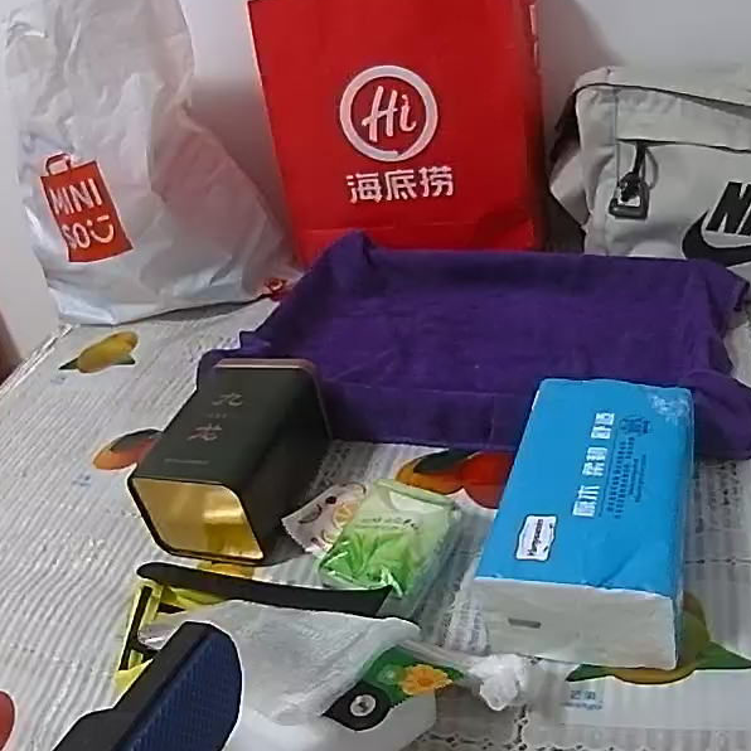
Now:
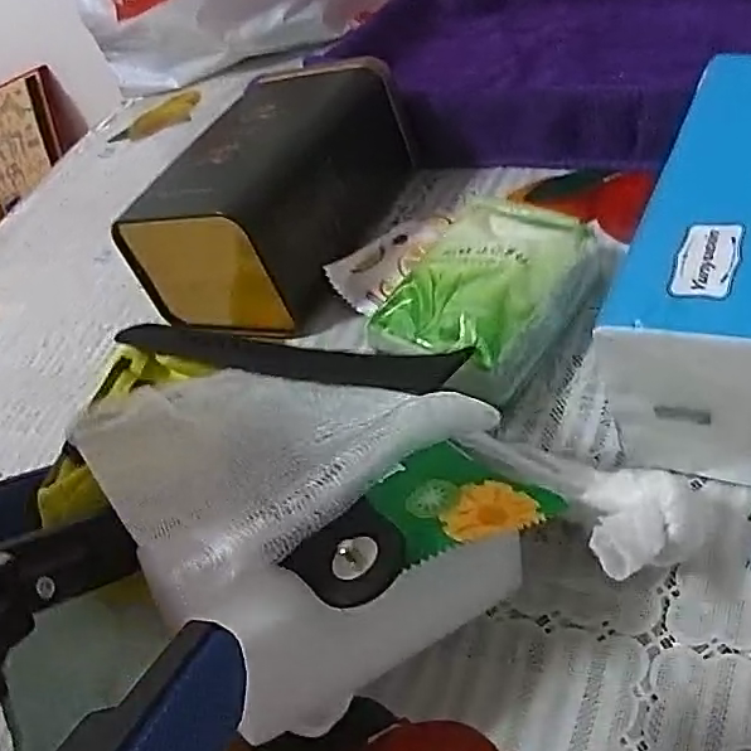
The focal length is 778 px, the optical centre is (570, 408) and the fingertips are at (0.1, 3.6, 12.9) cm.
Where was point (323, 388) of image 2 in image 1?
[303, 612]
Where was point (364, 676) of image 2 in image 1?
out of view
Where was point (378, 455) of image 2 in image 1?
[366, 656]
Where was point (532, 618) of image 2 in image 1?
[443, 738]
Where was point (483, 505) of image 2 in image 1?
[418, 677]
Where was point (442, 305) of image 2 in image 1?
[368, 558]
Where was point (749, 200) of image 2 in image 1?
[560, 499]
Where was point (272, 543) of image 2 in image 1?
[311, 695]
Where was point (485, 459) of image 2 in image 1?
[416, 653]
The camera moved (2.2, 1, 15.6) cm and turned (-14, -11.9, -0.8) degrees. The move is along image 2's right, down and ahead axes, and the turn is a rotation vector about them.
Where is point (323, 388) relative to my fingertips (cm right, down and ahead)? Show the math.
Match in image 1: (303, 612)
Lens distortion: too large to triangulate
Depth: about 19.4 cm
Right of the camera: about -6.4 cm
Down from the camera: about -0.5 cm
From the fingertips = (right, down, depth) - fingertips = (-6.4, -0.5, 19.4) - (0.1, 3.6, 12.9) = (-6.5, -4.1, 6.5) cm
Between the fingers? no
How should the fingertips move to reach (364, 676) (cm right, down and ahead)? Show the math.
Match in image 1: out of view, so can't triangulate
Depth: about 16.9 cm
Right of the camera: about -4.8 cm
Down from the camera: about 6.2 cm
From the fingertips = (right, down, depth) - fingertips = (-4.8, 6.2, 16.9) - (0.1, 3.6, 12.9) = (-4.9, 2.6, 4.0) cm
Between the fingers? no
